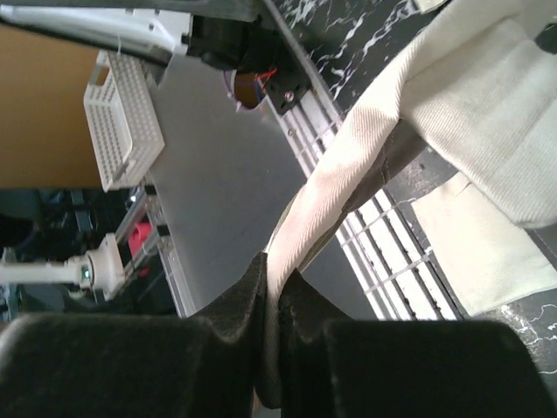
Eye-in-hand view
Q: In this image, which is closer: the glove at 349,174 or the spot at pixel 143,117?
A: The glove at 349,174.
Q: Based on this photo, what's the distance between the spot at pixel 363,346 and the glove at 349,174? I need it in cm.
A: 8.7 centimetres.
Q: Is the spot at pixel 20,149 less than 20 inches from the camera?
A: No.
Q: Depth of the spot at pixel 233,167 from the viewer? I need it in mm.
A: 615 millimetres.
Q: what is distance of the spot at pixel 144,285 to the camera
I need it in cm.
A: 299.9 centimetres.
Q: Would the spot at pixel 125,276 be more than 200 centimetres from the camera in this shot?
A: No.
